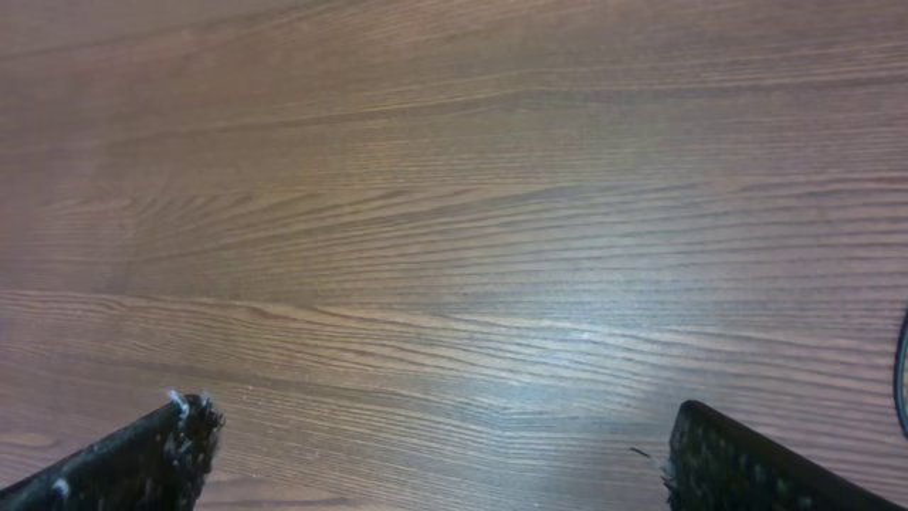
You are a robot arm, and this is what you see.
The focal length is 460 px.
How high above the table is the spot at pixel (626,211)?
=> 0.0cm.
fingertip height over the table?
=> 29.5cm.
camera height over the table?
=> 39.2cm.
